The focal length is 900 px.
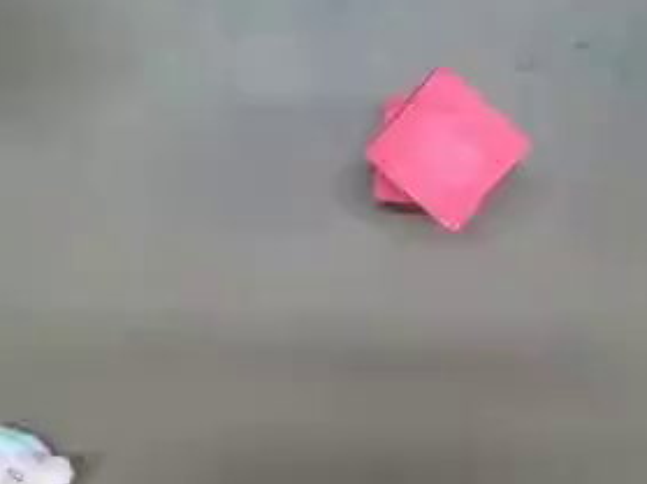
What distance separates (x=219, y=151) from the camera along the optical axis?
58.1 centimetres

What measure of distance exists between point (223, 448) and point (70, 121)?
0.769 ft

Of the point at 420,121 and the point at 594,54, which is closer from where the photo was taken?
the point at 420,121

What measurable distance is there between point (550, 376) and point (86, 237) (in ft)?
1.04

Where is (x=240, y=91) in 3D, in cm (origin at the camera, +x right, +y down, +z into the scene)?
(-5.2, -9.4, 57.8)

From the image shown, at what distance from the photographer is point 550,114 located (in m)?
0.57

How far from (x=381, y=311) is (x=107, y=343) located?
18.1cm

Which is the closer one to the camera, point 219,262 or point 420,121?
point 420,121

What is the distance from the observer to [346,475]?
1.948ft

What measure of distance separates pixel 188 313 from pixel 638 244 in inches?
11.66

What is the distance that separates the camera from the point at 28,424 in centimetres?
59.3

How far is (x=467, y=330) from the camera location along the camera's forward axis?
0.59 m

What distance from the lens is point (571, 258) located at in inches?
22.90

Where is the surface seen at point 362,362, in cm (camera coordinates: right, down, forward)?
(2.6, 8.0, 58.9)

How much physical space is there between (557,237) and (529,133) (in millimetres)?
69

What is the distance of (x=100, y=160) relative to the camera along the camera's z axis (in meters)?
0.58

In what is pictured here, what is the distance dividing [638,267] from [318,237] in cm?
20.9

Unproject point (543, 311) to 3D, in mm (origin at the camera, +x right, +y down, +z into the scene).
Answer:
(144, 46, 584)

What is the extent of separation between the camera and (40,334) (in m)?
0.59

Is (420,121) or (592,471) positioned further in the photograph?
(592,471)

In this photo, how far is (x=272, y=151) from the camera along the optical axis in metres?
0.58
